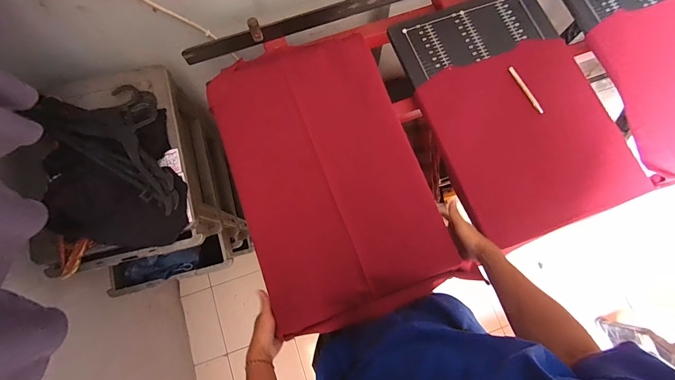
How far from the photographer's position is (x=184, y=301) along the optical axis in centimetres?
150.8

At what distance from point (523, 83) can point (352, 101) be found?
424 millimetres

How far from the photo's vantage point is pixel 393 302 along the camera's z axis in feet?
2.011

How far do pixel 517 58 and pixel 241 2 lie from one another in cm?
71.6

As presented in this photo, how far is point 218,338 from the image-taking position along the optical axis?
150.2 centimetres

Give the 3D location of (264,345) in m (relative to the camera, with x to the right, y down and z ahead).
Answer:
(-0.143, 0.304, 0.594)

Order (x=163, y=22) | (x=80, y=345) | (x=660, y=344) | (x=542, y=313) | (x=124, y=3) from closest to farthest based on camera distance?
1. (x=542, y=313)
2. (x=124, y=3)
3. (x=163, y=22)
4. (x=80, y=345)
5. (x=660, y=344)

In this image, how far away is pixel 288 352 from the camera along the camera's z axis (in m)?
1.406

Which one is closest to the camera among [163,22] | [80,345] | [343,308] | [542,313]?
[542,313]

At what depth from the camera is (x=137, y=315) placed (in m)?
1.278

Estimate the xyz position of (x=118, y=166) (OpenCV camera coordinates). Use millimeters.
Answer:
(-491, -54, 681)

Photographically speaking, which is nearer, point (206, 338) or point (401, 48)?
point (401, 48)

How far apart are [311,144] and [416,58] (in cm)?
35.1

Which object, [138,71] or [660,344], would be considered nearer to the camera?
[138,71]

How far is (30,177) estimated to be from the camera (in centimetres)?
75.4

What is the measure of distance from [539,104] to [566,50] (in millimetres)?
173

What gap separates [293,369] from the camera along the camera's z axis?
4.509 feet

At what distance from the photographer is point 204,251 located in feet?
3.009

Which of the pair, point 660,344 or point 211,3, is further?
point 660,344

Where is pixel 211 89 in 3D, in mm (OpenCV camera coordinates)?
(-308, -245, 744)

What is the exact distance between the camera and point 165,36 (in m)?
0.831

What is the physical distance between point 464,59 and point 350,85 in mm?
308

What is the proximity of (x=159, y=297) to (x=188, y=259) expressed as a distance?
2.154 ft
